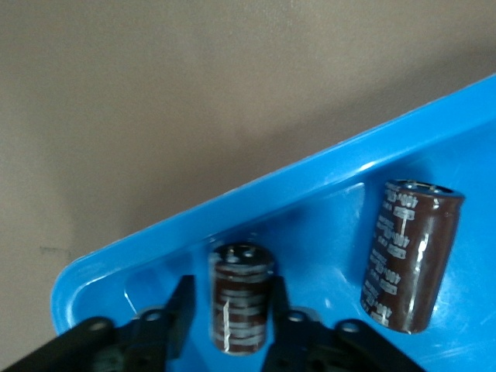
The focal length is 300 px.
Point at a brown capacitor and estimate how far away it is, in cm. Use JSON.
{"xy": [239, 298], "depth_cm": 13.2}
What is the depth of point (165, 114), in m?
0.151
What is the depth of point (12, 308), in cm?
19.5
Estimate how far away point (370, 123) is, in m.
0.138
